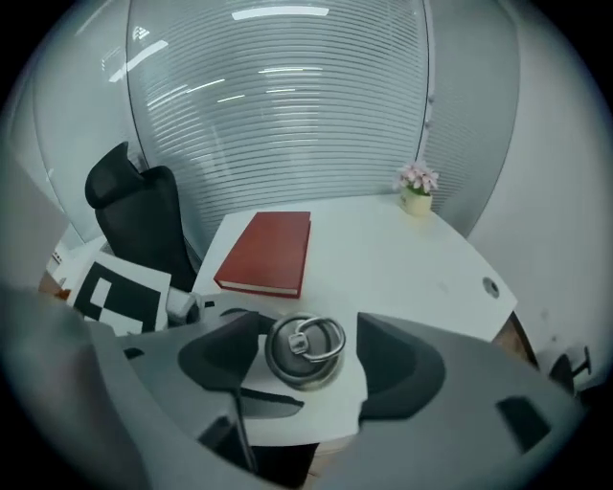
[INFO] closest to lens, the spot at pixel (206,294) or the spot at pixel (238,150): the spot at pixel (206,294)
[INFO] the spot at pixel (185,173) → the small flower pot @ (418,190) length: 831 millimetres
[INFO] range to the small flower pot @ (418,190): 416 millimetres
